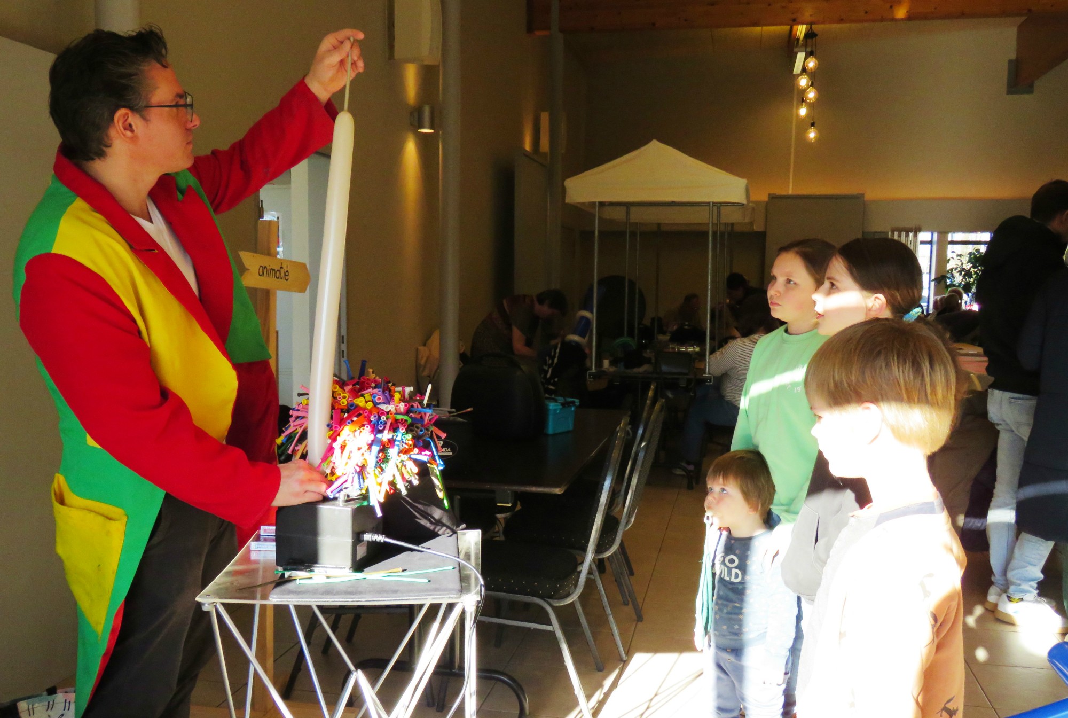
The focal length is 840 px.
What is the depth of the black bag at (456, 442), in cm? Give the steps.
Edges: (451, 416), (459, 475)
Physical span ≈ 22.9 cm
Apparent span = √((459 − 451)² + (475 − 416)²) = 60 px
Depth = focal length × physical span ÷ apparent span = 840 × 22.9 ÷ 60 = 320.6 cm
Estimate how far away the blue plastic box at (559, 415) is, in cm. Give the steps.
Edges: (559, 396), (559, 433)
Physical span ≈ 14.6 cm
Apparent span = 433 − 396 = 37 px
Depth = focal length × physical span ÷ apparent span = 840 × 14.6 ÷ 37 = 331.5 cm
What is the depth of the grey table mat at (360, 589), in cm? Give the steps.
Edges: (268, 599), (467, 553)
Physical span ≈ 28.8 cm
Apparent span = √((467 − 268)² + (599 − 553)²) = 204 px
Depth = focal length × physical span ÷ apparent span = 840 × 28.8 ÷ 204 = 118.6 cm
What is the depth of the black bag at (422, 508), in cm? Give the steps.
Edges: (418, 463), (458, 529)
Physical span ≈ 12.6 cm
Apparent span = √((458 − 418)² + (529 − 463)²) = 77 px
Depth = focal length × physical span ÷ apparent span = 840 × 12.6 ÷ 77 = 137.5 cm
